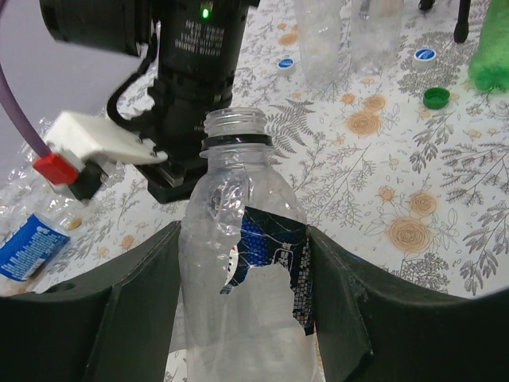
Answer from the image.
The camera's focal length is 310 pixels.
[request] How wide do my fingers need to spread to hold the white cap at (425, 57) (millimetres)?
[reply] 29 mm
[request] Estimate the real-world distance between the blue label at (36, 242) and the white cap at (425, 57). [millimetres]
[reply] 594 mm
[request] What's the distance from my viewpoint to the white cap at (425, 57) (millimetres)?
[reply] 445 mm
